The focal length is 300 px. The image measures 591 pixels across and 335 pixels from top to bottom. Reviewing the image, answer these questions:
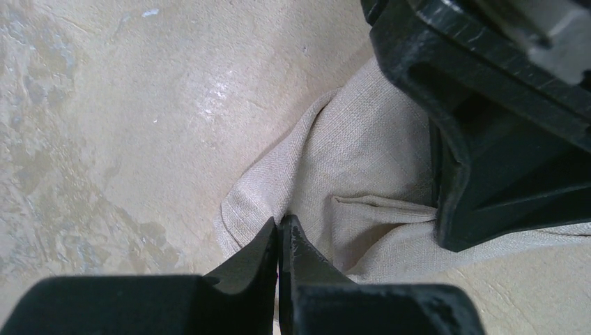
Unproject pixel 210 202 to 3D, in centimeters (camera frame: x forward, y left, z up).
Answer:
(17.8, 5.3, -1.9)

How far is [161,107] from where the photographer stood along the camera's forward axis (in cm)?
16.2

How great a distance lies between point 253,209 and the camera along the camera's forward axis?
16.4 cm

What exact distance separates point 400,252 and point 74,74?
0.657ft

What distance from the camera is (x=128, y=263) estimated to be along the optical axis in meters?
0.205

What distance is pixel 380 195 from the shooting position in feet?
0.504

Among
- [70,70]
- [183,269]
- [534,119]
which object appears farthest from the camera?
[183,269]

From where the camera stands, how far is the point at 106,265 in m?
0.209

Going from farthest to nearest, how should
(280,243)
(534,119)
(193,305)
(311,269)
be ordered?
(280,243) → (311,269) → (534,119) → (193,305)

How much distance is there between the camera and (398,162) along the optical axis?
14.6 cm

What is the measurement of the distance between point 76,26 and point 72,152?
73 mm

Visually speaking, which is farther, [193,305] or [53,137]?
[53,137]

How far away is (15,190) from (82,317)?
0.237 meters

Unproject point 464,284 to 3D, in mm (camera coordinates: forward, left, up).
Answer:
(170, -94, -65)

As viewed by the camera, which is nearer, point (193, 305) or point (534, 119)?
point (193, 305)

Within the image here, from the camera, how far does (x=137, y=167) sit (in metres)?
0.178

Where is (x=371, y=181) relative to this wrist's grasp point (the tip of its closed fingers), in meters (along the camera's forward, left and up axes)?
(0.004, -0.044, 0.019)

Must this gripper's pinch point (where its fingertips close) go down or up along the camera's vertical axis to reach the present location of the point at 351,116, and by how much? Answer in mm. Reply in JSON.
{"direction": "up", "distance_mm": 49}

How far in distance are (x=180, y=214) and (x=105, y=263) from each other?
0.077m

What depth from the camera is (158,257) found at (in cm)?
19.9

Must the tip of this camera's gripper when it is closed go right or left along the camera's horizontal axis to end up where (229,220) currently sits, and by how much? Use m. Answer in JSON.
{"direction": "left", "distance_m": 0.033}

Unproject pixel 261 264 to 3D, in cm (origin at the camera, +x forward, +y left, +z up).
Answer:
(8.8, 1.1, -2.8)

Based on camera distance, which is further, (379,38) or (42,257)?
(42,257)

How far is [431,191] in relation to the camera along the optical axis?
14.6cm

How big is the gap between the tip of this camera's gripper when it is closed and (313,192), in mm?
22

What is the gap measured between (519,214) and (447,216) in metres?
0.028

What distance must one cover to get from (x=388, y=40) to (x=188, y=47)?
0.397 ft
